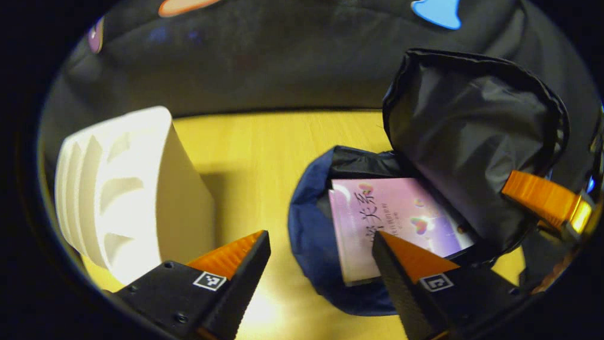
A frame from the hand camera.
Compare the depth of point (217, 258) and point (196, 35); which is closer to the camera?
Point (217, 258)
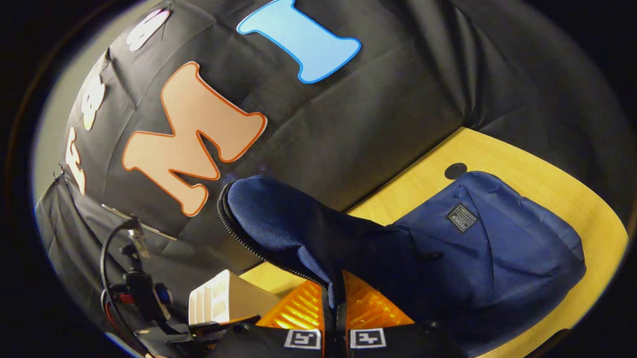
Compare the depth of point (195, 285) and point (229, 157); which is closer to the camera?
Point (229, 157)
